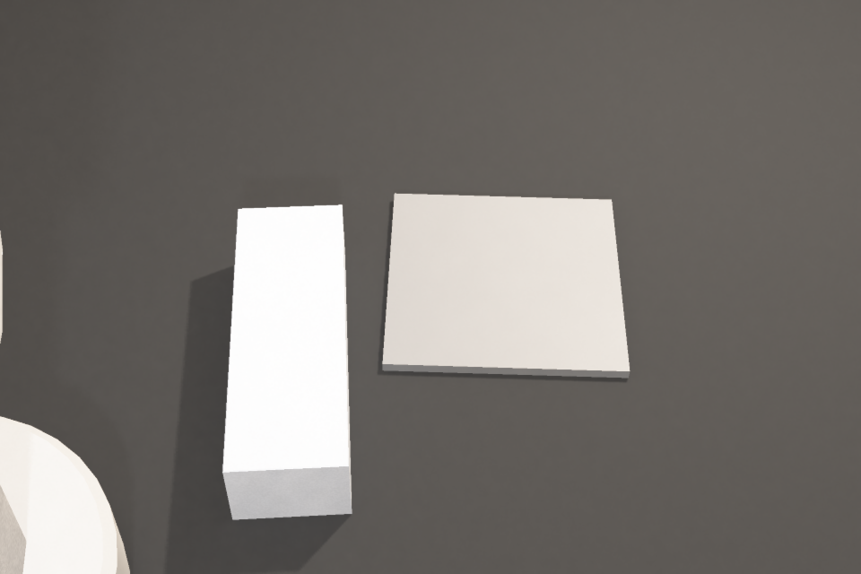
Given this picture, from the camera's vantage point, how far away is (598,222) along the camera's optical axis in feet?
1.819

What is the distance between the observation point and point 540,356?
0.501 metres

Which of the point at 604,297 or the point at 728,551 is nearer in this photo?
the point at 728,551

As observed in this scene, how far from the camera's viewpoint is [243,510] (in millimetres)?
447

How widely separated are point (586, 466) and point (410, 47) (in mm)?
280

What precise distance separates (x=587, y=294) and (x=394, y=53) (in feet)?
0.652

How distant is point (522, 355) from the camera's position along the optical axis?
0.501 m

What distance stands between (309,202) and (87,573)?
225 mm

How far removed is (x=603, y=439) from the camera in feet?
1.570

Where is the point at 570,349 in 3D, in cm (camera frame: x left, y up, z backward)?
(-5.9, -2.6, -50.4)

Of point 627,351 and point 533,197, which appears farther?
point 533,197

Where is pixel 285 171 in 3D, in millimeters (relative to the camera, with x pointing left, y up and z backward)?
(71, 56, -582)

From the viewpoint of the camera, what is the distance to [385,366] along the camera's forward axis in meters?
0.498

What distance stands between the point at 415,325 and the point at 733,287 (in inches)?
5.71

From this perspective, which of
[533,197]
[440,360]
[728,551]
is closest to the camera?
[728,551]

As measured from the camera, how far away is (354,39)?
65.4 centimetres

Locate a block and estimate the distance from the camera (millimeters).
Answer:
(288, 366), 459 millimeters

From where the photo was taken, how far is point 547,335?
50.8 cm
